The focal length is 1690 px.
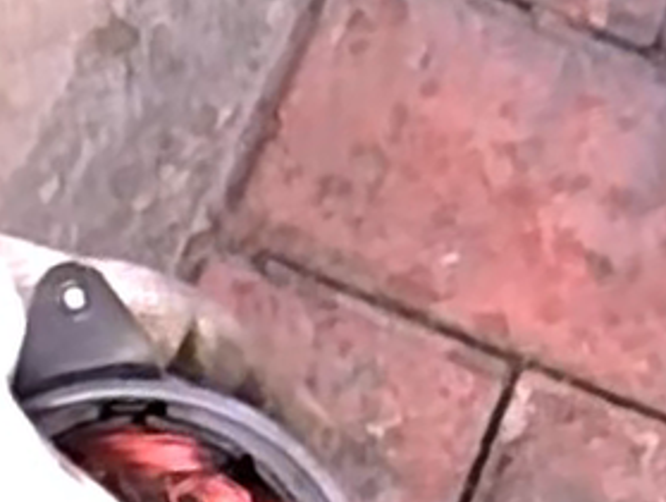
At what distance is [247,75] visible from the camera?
0.577 m

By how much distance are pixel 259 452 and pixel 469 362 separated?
0.719ft

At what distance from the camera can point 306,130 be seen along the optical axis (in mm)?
575

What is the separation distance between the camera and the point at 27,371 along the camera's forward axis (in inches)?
13.72

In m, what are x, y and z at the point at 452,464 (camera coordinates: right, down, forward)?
(0.039, 0.070, 0.552)

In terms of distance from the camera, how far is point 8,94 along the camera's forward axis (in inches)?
22.24

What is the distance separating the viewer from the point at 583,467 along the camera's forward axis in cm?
55.2

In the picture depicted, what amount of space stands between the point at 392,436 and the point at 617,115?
13.6 cm

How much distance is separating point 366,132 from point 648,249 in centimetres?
10.3

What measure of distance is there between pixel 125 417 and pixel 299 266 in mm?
217

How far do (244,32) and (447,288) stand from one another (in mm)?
112

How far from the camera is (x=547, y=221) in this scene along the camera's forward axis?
22.62 inches

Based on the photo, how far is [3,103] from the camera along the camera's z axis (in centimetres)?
56.4

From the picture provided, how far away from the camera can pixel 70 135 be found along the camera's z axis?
22.15 inches

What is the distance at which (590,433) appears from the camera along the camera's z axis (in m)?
0.556

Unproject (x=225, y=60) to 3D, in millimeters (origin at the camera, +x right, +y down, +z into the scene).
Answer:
(-37, -65, 577)

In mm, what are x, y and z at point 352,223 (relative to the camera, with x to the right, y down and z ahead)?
(6, -9, 570)
